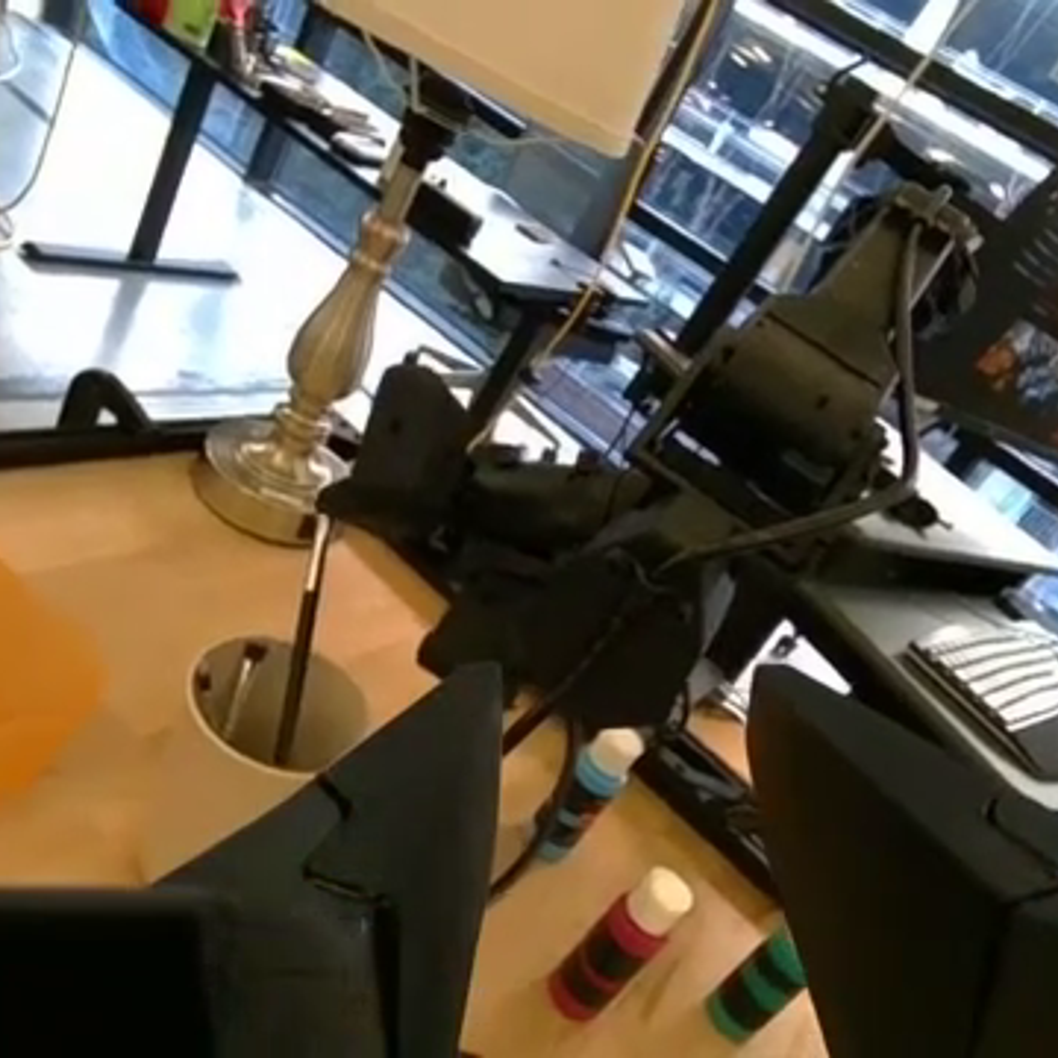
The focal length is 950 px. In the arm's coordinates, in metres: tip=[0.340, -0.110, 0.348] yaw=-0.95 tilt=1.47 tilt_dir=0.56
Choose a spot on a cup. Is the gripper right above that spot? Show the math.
Cup: pixel (268, 706)
Spot straight below the gripper: below the picture
Gap right in the picture ≈ -0.007 m
Gap up in the picture ≈ 0.284 m
Picture right, in the arm's axes = (cos(yaw), sin(yaw)) = (cos(-0.95), sin(-0.95)) = (0.582, -0.813)
Picture up, in the arm's axes = (-sin(yaw), cos(yaw)) = (0.813, 0.582)
Move = gap right × picture right + gap up × picture up = -0.007 × (0.582, -0.813) + 0.284 × (0.813, 0.582) = (0.227, 0.171) m
Goal = tip + move = (0.340, -0.110) + (0.227, 0.171) = (0.567, 0.061) m
Length of the move = √(0.227² + 0.171²) = 0.284 m
Lined up (within 0.02 m)? 0.284 ≥ 0.02, so no
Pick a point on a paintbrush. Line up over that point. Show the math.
Paintbrush: pixel (301, 653)
Spot straight below the gripper: below the picture
Gap right in the picture ≈ -0.006 m
Gap up in the picture ≈ 0.292 m
Picture right, in the arm's axes = (cos(yaw), sin(yaw)) = (cos(-0.95), sin(-0.95)) = (0.582, -0.813)
Picture up, in the arm's axes = (-sin(yaw), cos(yaw)) = (0.813, 0.582)
Move = gap right × picture right + gap up × picture up = -0.006 × (0.582, -0.813) + 0.292 × (0.813, 0.582) = (0.234, 0.175) m
Goal = tip + move = (0.340, -0.110) + (0.234, 0.175) = (0.574, 0.065) m
Length of the move = √(0.234² + 0.175²) = 0.292 m
Lined up before moving (within 0.02 m)? 0.292 ≥ 0.02, so no
